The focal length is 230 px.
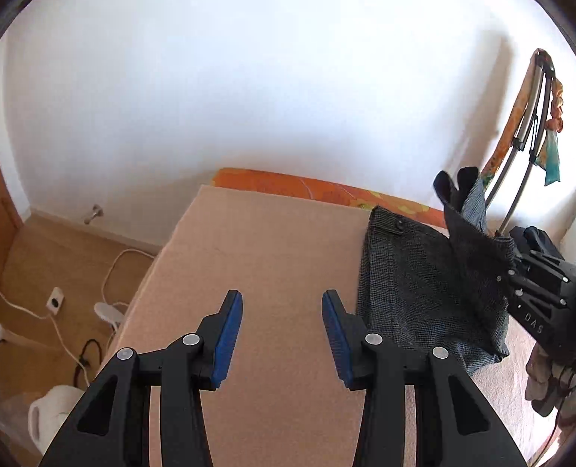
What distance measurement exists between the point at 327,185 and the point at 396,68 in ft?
0.923

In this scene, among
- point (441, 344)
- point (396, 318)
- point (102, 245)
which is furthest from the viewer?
point (102, 245)

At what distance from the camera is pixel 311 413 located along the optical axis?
16.4cm

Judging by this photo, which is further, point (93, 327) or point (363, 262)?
point (93, 327)

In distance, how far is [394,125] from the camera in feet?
1.238

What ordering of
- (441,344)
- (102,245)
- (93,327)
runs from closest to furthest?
(441,344) < (93,327) < (102,245)

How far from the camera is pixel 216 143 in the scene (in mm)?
451

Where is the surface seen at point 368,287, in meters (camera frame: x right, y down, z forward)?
(0.102, 0.068, 0.275)

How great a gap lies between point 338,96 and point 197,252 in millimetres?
354

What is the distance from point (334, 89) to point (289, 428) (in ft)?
1.588

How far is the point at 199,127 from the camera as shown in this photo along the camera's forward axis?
43.0 centimetres

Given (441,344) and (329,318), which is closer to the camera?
(329,318)

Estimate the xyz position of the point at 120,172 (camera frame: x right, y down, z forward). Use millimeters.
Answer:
(-481, -177, 522)

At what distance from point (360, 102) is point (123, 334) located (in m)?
0.502

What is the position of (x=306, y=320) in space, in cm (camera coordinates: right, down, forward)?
(2.0, 9.5, 23.9)

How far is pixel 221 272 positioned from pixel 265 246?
0.073 metres

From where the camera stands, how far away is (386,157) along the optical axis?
0.425 m

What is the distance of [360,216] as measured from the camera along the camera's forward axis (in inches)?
15.44

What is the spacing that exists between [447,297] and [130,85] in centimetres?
72.7

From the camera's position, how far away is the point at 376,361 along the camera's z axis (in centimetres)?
6.3

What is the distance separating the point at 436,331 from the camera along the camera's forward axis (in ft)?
0.712

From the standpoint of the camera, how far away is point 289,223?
14.05 inches

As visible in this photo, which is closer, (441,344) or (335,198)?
(441,344)
